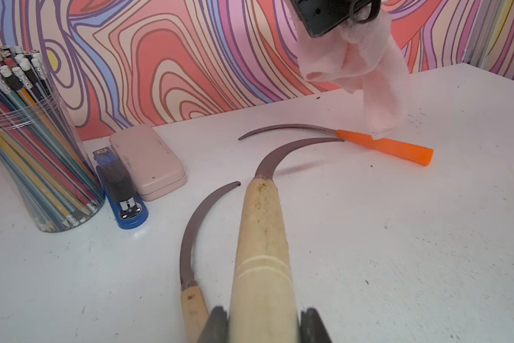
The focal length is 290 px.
Prompt: How long is the pencil cup, as best you can tell, in inches? A rough figure will do.
Response: 6 inches

Prompt: distance from camera to the orange-handled sickle at column 414, row 152, in inches? A rough figure will do.
Response: 16 inches

